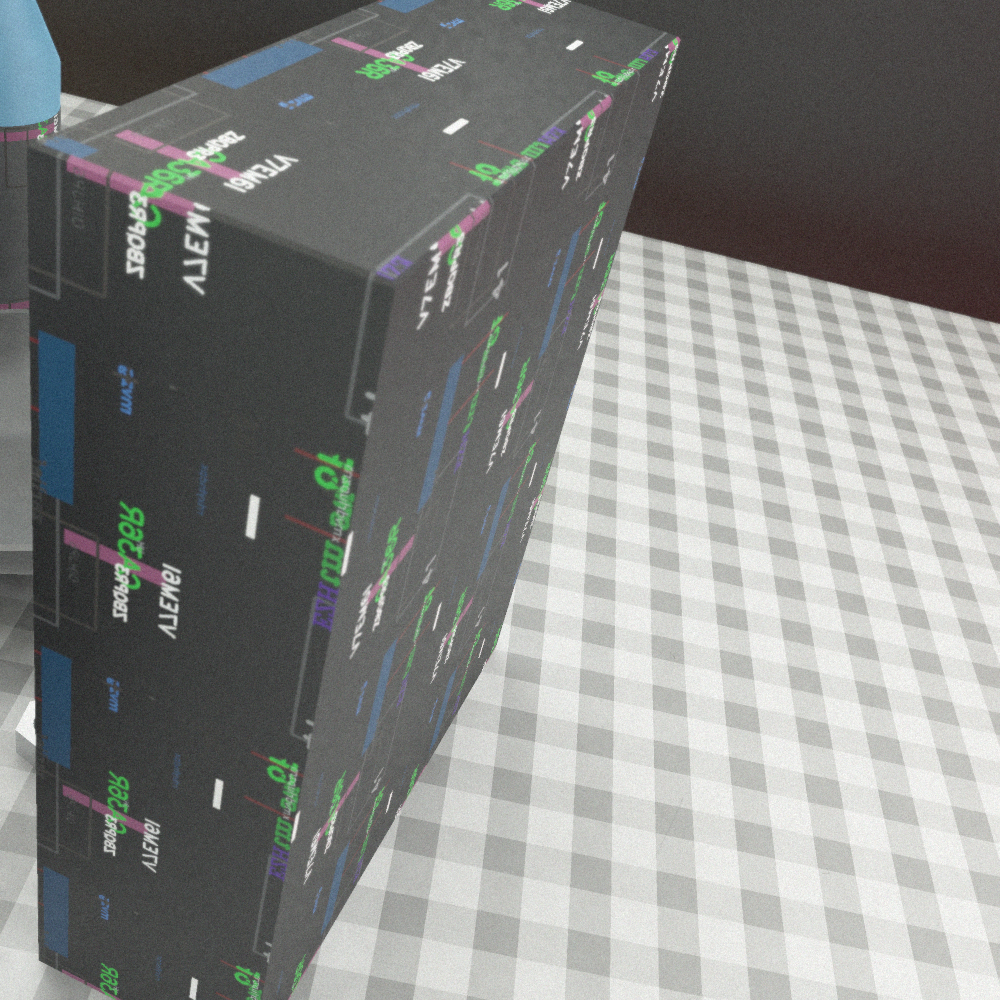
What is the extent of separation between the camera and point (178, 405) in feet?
0.634

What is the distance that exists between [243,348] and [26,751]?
21.5 cm

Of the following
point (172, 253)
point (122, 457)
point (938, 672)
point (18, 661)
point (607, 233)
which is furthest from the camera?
point (938, 672)

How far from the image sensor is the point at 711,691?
1.440 ft

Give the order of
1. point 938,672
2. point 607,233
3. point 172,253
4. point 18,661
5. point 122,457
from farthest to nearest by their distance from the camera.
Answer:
point 938,672
point 18,661
point 607,233
point 122,457
point 172,253

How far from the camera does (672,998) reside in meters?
0.337

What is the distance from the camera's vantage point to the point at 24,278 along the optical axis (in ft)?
1.598

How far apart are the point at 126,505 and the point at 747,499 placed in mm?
378

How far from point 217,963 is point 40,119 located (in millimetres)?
325

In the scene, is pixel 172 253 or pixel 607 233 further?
pixel 607 233

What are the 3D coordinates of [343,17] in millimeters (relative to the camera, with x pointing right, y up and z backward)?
(-33, 102, -256)

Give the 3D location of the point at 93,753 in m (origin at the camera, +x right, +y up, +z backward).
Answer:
(-0.084, -0.052, -0.250)

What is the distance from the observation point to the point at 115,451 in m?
0.203

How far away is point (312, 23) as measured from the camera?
0.793 meters

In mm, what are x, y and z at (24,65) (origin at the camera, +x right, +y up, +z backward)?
(-173, 158, -439)

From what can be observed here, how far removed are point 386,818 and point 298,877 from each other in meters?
0.086

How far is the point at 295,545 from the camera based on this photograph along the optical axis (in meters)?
0.200

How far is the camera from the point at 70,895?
283 mm

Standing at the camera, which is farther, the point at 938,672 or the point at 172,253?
the point at 938,672

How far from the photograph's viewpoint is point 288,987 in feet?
0.995

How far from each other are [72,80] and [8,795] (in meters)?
0.632

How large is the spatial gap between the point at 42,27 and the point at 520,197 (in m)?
0.314

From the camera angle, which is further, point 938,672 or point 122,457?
point 938,672
